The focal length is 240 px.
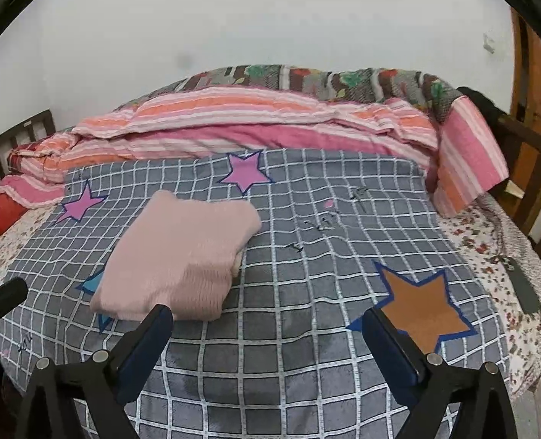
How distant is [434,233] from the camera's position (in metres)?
0.39

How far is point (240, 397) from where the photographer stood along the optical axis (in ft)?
0.60

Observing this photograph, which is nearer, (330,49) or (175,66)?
(330,49)

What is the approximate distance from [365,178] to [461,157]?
0.808 ft

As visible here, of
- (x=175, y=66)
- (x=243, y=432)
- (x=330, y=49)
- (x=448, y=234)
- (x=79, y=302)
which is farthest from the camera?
(x=175, y=66)

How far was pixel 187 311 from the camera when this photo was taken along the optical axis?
21.3 cm

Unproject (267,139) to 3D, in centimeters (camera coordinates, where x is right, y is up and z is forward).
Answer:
(-0.7, 18.3, 51.4)

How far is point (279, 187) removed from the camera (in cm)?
49.2

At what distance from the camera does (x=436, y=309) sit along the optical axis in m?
0.24

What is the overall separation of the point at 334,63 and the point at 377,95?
0.17m

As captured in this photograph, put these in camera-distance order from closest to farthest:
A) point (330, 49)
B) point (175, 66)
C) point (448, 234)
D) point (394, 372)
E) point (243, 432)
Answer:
point (394, 372) → point (243, 432) → point (448, 234) → point (330, 49) → point (175, 66)

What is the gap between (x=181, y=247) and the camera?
282 mm

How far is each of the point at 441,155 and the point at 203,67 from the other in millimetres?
734

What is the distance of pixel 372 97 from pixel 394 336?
659mm

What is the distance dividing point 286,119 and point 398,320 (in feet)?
1.51

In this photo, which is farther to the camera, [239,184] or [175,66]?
[175,66]

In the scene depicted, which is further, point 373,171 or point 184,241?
point 373,171

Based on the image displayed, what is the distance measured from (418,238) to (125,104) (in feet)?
3.02

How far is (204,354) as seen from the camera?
20.9 centimetres

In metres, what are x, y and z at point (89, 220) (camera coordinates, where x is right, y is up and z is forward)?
(-0.415, 0.009, 0.427)

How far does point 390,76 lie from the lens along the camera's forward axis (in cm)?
50.8

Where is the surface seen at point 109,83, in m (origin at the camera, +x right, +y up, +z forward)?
(-0.635, 0.569, 0.663)

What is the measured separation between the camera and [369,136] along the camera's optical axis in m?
0.50
